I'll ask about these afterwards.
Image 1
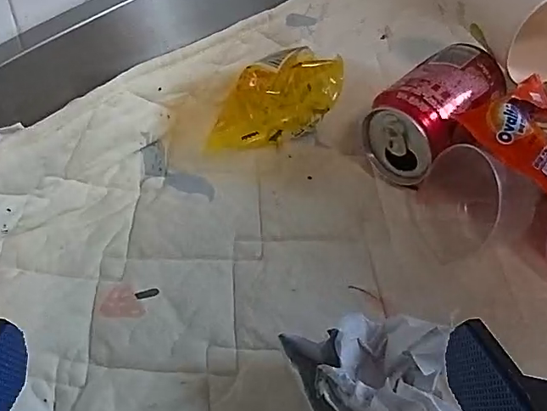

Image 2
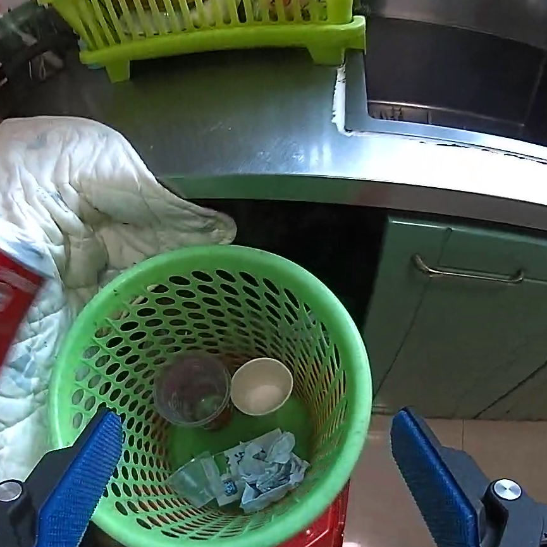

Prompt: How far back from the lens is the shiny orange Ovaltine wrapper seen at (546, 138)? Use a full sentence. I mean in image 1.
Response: The camera's distance to the shiny orange Ovaltine wrapper seen at (546, 138) comes out to 27.5 centimeters.

